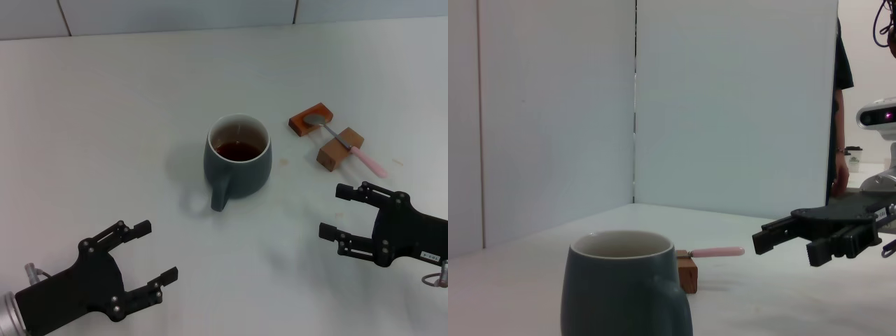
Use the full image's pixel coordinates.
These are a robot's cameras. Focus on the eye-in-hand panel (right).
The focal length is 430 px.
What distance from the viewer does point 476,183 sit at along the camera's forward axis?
61.3 cm

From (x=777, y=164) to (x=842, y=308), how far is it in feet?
1.471

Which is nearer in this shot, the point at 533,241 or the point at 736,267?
the point at 736,267

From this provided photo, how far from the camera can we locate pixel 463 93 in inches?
22.92

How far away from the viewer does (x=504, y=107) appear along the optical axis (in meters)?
0.646

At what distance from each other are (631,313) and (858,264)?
425mm

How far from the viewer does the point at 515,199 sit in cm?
68.4

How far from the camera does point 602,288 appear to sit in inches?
11.60

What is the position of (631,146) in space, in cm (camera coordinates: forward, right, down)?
(99.6, -8.3, -5.6)

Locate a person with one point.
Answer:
(841, 119)

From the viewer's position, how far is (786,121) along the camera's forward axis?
33.66 inches

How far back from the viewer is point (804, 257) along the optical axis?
625mm

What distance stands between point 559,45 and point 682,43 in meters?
0.296

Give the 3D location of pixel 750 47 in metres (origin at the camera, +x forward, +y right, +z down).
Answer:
(0.869, 0.169, -0.249)

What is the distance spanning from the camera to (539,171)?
72.5 centimetres

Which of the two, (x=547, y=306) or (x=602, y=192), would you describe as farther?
(x=602, y=192)

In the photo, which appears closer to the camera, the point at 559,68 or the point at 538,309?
the point at 538,309

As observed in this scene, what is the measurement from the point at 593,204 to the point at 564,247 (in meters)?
0.228
